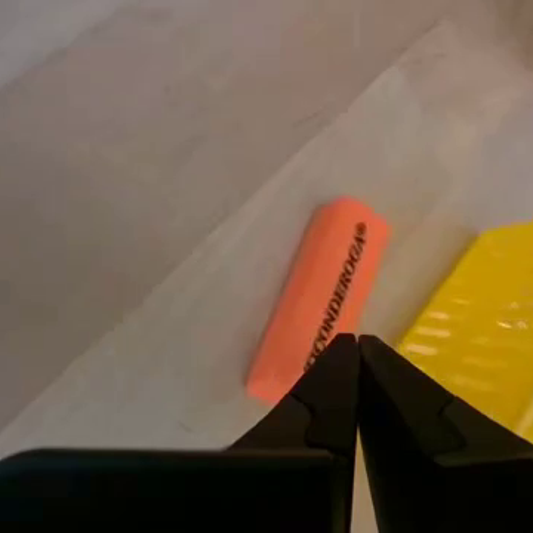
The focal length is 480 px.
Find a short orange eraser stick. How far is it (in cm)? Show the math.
Location: (322, 302)
Edge pixels: (285, 290), (358, 320)
Apparent size = √((358 − 285)² + (320 − 290)²) = 79 px
Actual size ≈ 2.3 cm
Distance from the camera = focal length × actual size ÷ apparent size = 480 × 2.3 ÷ 79 = 14.0 cm
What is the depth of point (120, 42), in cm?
9.8
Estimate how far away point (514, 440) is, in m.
0.061
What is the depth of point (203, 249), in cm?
11.5
